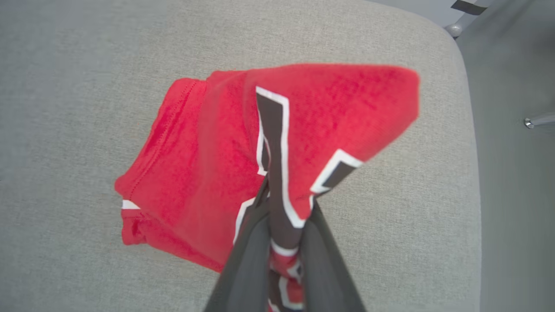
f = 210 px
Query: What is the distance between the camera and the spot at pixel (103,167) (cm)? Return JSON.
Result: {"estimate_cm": 21.4}
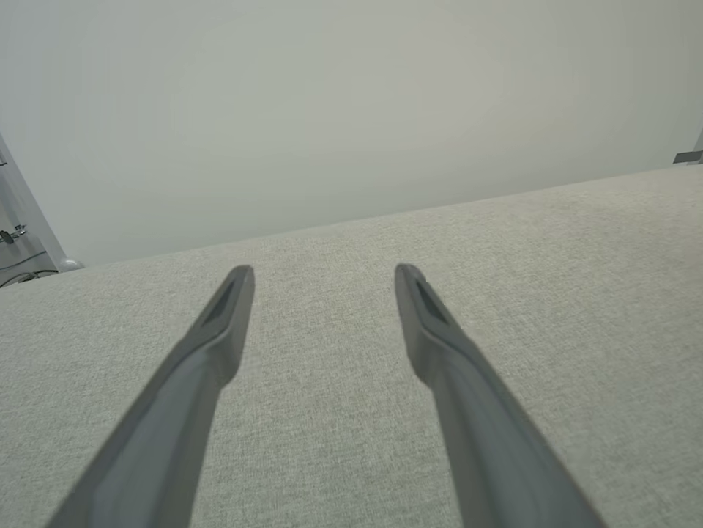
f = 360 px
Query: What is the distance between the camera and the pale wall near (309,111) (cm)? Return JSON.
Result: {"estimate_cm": 52.0}
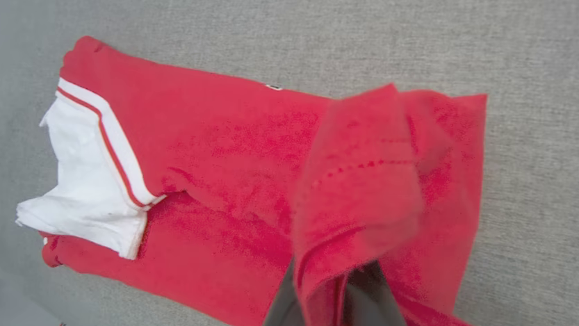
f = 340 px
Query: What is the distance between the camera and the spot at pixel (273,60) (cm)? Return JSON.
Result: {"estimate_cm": 21.5}
